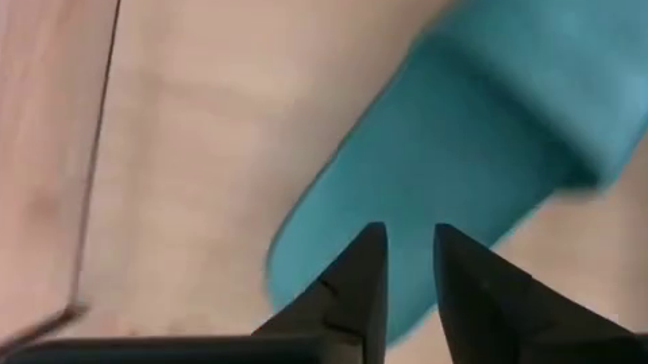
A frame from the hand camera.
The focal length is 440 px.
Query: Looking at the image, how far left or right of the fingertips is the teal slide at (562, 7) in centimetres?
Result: right 5.9
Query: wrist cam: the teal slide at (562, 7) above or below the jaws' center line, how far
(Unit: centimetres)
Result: up 5.3
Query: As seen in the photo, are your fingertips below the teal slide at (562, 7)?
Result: yes
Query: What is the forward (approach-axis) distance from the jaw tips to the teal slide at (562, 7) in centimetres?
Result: 8.1
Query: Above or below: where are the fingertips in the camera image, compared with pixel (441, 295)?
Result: above
